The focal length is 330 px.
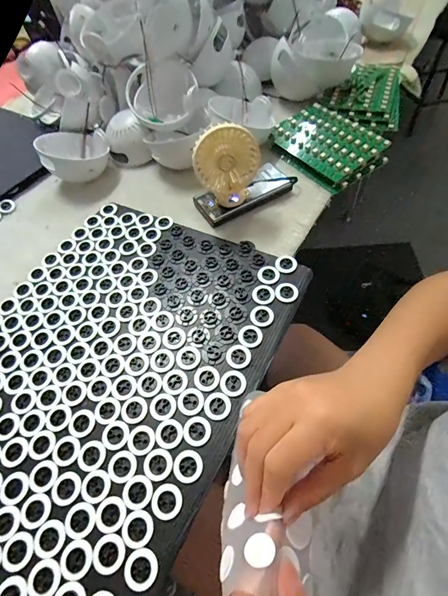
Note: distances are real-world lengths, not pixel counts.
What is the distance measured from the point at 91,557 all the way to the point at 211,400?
16.9 centimetres

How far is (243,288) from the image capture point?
0.432 metres

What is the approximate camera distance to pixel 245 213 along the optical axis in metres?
0.516

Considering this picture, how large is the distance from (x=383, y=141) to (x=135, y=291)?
0.459 m

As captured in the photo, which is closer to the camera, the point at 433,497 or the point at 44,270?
the point at 433,497

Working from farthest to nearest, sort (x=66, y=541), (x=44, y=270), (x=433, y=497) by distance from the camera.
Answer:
(x=44, y=270) > (x=66, y=541) > (x=433, y=497)

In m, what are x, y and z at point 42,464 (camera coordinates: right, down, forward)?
(-0.184, 0.169, 0.338)

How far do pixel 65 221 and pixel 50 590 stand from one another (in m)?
0.477

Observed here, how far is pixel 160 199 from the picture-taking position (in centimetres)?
56.8

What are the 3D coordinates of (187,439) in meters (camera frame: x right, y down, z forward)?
(-0.037, 0.144, 0.337)

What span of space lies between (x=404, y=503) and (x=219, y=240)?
1.199 feet

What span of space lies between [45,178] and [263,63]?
1.690 feet

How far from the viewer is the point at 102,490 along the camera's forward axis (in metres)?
0.320

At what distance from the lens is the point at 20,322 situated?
17.24 inches

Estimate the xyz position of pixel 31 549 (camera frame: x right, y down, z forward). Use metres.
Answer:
(-0.172, 0.226, 0.299)

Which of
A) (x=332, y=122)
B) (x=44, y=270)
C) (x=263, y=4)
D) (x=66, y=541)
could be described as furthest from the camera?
(x=263, y=4)

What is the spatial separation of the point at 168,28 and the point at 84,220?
13.65 inches

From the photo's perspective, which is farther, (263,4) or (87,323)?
(263,4)

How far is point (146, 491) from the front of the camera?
1.039ft

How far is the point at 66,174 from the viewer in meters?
0.555

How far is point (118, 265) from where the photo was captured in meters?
0.476

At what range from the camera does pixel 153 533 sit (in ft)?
0.979

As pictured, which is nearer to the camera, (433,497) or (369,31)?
(433,497)
